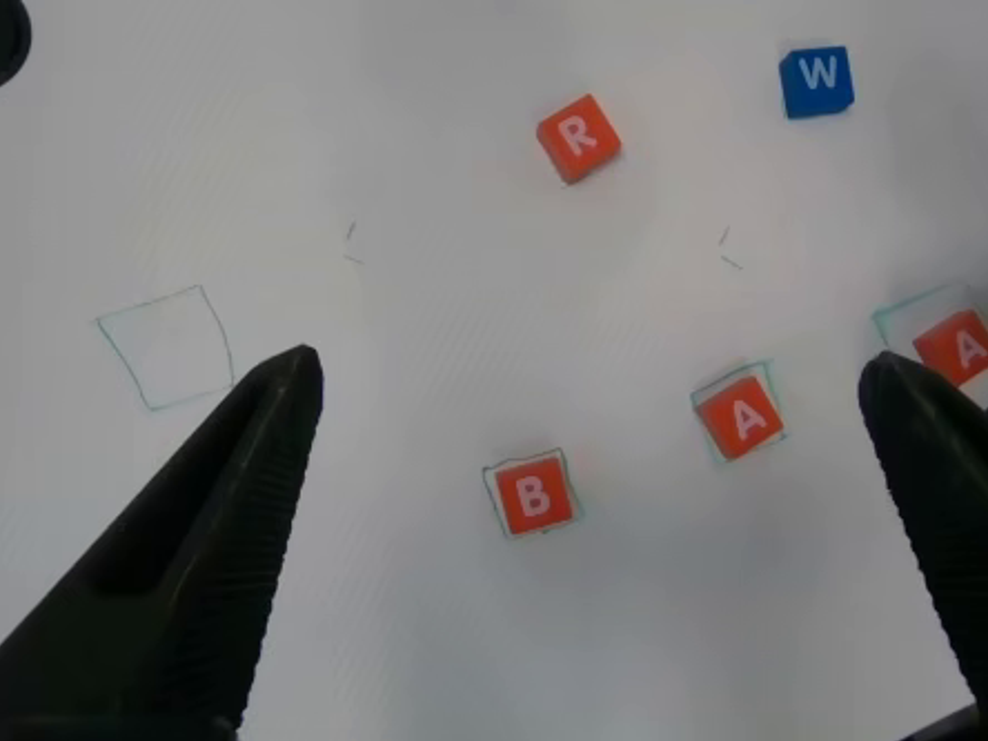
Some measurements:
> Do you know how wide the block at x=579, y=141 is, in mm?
32 mm
